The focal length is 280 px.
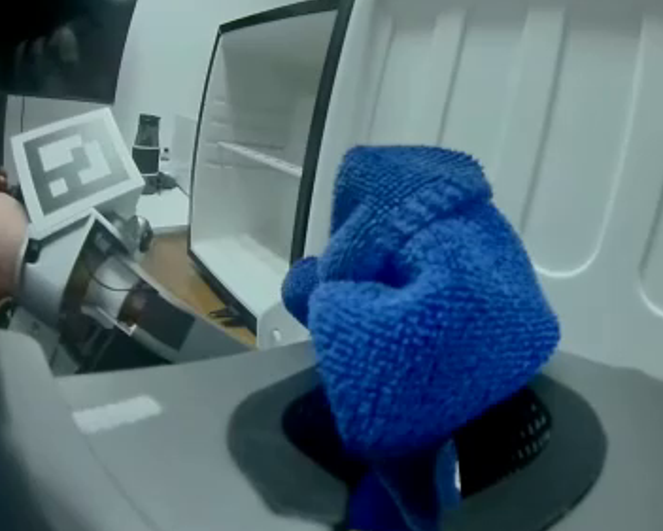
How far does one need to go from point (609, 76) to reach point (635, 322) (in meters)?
0.12

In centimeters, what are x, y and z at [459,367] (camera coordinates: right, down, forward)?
(2.5, 2.3, 5.7)

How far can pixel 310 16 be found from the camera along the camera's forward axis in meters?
0.27

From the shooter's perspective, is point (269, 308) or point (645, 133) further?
point (269, 308)

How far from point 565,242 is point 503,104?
3.07 inches

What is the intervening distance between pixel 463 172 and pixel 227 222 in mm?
634

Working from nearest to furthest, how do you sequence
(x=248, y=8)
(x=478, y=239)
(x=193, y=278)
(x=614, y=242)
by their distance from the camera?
(x=478, y=239), (x=614, y=242), (x=193, y=278), (x=248, y=8)

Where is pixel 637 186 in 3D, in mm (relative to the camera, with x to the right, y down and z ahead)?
(124, -25, 71)

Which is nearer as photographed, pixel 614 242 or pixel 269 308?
pixel 614 242

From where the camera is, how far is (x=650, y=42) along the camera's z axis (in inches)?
1.75

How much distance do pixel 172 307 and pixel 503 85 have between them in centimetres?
20.4

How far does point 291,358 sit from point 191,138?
3.458 ft

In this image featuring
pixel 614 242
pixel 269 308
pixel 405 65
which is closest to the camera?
pixel 614 242

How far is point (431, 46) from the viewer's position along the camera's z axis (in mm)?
132

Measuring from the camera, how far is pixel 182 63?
1.40 metres

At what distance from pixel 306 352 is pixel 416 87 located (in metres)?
0.16

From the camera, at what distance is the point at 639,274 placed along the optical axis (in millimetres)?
79

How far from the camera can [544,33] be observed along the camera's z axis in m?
0.08

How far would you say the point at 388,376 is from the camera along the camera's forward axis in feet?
0.19

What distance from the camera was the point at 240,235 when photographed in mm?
672

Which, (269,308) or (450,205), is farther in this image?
(269,308)

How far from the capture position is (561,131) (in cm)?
9.1

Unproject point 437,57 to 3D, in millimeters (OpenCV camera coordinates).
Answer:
(57, -123, 132)
